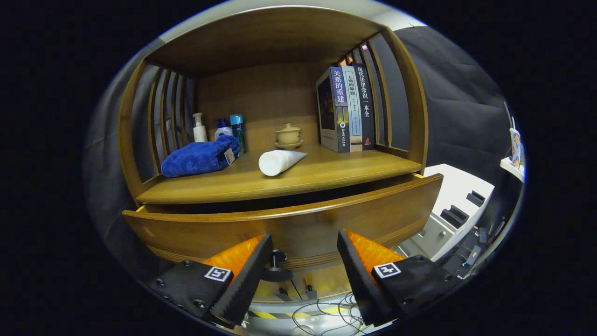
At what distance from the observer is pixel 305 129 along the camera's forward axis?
513mm

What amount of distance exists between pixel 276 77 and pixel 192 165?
430 mm

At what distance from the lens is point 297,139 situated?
0.44 meters

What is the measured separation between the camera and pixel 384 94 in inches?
10.29

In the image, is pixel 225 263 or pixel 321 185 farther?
pixel 321 185

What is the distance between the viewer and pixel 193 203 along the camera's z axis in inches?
7.00

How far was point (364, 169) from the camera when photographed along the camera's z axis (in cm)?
22.2

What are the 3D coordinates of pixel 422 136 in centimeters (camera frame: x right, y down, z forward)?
(20.2, -7.3, 19.1)

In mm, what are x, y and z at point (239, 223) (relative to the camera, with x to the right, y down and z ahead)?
(-58, 50, 123)

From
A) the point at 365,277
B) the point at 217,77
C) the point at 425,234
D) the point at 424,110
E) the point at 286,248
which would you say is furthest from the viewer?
the point at 217,77

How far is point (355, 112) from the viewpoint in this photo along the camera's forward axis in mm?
310

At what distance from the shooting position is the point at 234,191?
18.7 cm

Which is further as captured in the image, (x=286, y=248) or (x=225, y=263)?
(x=286, y=248)

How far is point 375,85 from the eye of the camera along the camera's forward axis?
27.7cm

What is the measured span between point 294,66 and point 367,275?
2.069 ft

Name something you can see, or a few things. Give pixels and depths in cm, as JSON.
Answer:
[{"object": "white tube", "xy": [279, 161], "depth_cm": 21.2}, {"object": "countertop", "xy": [326, 175], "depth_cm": 21.9}, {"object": "blue rolled towel", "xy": [200, 158], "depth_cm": 26.0}, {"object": "saucer", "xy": [289, 146], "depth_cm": 43.6}]

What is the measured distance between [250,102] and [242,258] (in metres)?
0.52

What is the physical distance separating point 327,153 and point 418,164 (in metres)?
0.20
